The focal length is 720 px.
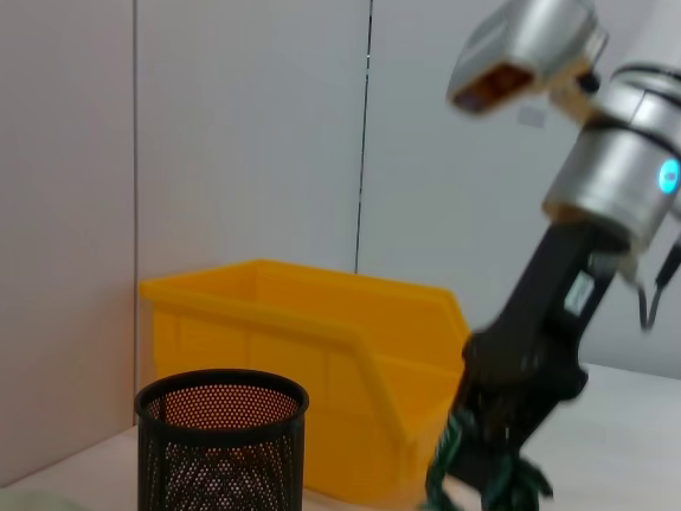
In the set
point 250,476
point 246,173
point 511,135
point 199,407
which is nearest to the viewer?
point 250,476

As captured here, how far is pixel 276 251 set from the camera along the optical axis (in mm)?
724

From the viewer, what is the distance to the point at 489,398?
1.170ft

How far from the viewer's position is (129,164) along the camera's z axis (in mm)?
526

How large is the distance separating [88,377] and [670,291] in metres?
0.581

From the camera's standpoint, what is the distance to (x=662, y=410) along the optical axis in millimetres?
641

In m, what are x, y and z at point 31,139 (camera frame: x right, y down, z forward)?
(-0.190, -0.072, 0.449)

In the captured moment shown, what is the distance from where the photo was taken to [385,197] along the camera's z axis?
2.866 ft

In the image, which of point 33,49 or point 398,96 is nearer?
point 33,49

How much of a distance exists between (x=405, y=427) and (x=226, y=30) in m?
0.372

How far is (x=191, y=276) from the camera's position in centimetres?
54.4

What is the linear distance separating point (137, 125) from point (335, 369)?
0.237 metres

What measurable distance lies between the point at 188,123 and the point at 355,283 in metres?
0.185

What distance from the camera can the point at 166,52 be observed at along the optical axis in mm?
547

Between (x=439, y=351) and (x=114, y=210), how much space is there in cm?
25.7

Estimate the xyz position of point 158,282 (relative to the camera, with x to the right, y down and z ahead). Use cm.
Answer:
(-12.9, 1.9, 51.4)

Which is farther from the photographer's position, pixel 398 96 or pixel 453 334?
pixel 398 96

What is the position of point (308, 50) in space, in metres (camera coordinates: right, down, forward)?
(-0.033, -0.209, 0.738)

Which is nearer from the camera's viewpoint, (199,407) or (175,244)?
(199,407)

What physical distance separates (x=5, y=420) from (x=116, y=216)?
15.4cm

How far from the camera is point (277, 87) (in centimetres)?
69.4

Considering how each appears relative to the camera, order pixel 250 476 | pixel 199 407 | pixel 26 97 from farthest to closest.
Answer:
pixel 26 97 → pixel 199 407 → pixel 250 476

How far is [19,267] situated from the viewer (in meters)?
0.453
